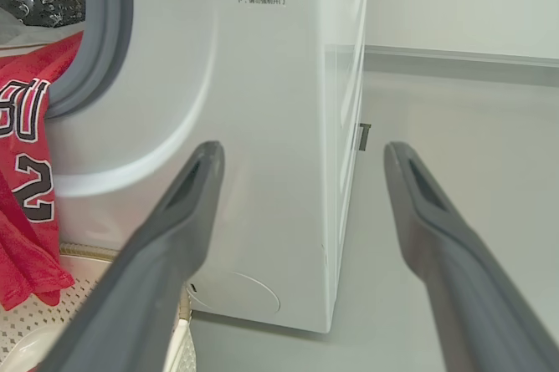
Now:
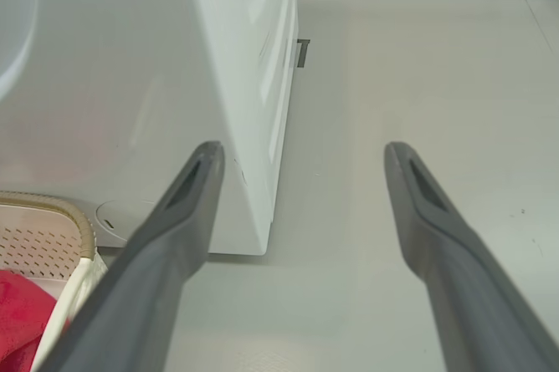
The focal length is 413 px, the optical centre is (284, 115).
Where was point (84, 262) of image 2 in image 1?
[182, 324]
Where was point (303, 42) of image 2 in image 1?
[365, 126]
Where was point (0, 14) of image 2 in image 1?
[156, 113]
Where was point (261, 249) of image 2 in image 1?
[326, 327]
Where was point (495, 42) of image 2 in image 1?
[551, 140]
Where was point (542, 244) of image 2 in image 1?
out of view
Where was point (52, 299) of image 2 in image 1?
hidden
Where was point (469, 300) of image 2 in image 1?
on the gripper
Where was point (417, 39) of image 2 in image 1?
[474, 132]
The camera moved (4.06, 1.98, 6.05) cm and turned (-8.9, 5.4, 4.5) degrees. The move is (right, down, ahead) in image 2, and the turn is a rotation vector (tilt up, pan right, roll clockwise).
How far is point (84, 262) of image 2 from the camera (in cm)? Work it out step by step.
In image 1: (182, 324)
Lens distortion: small
Without the rotation = (182, 324) rotated by (8.9, -5.4, -4.5) degrees = (161, 261)
Parallax in x = 161 - 84 = 77 px
Pixels from centre = 161 - 284 = -123 px
Depth = (focal length * move right - pixels from centre * move ahead) / parallax = (413 * 4.06 - (-123) * 6.05) / 77 = (1676.78 - (-744.15)) / 77 = 2420.93 / 77 = 31.4 cm
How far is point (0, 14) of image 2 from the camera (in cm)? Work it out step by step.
In image 1: (156, 113)
Lens distortion: small
Without the rotation = (156, 113) rotated by (8.9, -5.4, -4.5) degrees = (108, 59)
Parallax in x = 108 - 0 = 108 px
Pixels from centre = 108 - 284 = -176 px
Depth = (focal length * move right - pixels from centre * move ahead) / parallax = (413 * 4.06 - (-176) * 6.05) / 108 = (1676.78 - (-1064.8)) / 108 = 2741.58 / 108 = 25.4 cm
